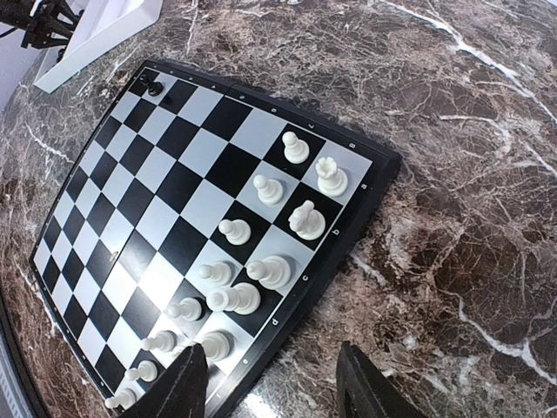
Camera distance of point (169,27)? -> about 31.6cm
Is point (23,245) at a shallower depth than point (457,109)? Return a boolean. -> false
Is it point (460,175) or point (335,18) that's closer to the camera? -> point (460,175)
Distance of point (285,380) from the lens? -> about 17.0cm
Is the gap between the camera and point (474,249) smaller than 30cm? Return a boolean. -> true
